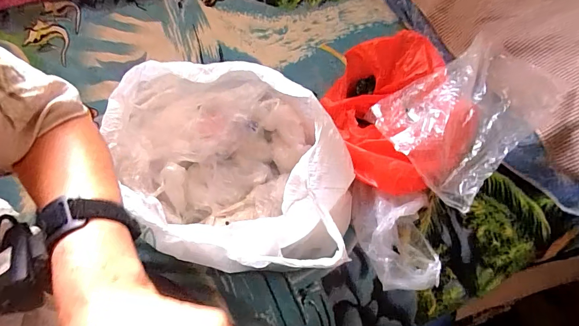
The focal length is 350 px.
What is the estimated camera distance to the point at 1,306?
0.796 feet

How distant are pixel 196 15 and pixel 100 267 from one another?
0.66 meters

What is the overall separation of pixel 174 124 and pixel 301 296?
0.33 meters

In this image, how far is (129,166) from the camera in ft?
1.54

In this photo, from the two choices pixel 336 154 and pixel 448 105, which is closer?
pixel 336 154

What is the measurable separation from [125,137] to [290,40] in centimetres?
43.3

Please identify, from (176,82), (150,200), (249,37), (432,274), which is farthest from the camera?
(249,37)

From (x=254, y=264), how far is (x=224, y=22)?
560mm

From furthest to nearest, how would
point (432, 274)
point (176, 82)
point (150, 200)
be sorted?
1. point (176, 82)
2. point (432, 274)
3. point (150, 200)

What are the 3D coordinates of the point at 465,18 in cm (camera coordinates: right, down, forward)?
(35.4, -29.2, 69.6)

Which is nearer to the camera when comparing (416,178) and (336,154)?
(336,154)

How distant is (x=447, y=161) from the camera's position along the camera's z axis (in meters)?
0.54

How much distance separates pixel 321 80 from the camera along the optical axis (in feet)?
2.44

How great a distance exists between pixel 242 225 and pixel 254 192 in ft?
0.24

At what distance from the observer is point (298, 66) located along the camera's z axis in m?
0.74

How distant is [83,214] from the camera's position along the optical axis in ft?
0.84

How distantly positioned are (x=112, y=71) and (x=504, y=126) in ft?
2.35

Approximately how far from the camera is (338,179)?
473 mm

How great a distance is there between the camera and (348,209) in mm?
568

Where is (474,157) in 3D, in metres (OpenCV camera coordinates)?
(0.277, -0.009, 0.518)

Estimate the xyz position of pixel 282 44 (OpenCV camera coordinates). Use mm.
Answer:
(-15, -260, 760)

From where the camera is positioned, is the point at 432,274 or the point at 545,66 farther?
the point at 545,66

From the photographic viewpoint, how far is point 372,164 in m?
0.55
